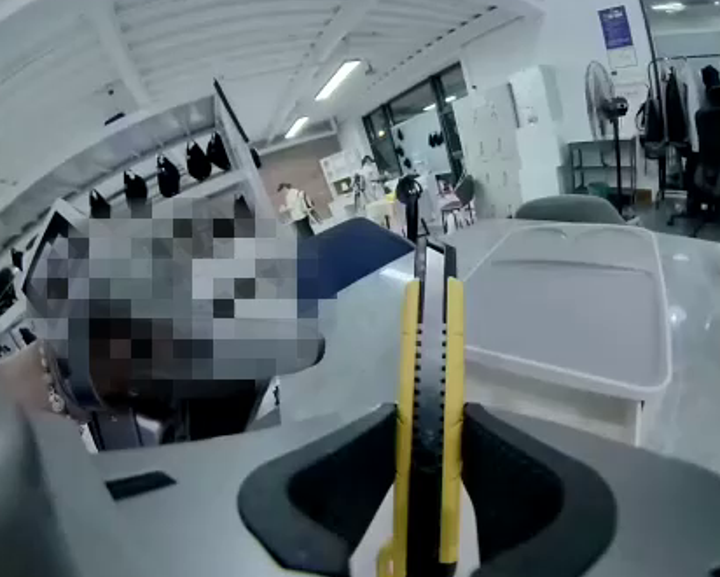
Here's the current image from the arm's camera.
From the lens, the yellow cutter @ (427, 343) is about 10 cm away.
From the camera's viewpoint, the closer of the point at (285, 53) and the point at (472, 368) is the point at (472, 368).
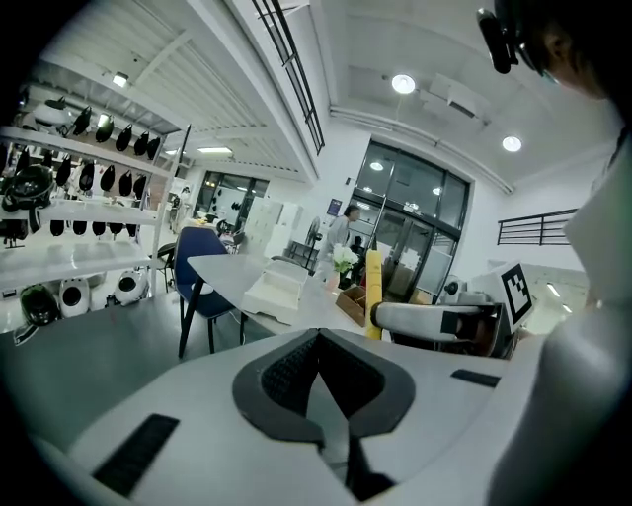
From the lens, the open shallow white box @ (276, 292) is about 61 cm away.
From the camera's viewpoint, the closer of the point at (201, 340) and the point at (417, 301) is the point at (201, 340).
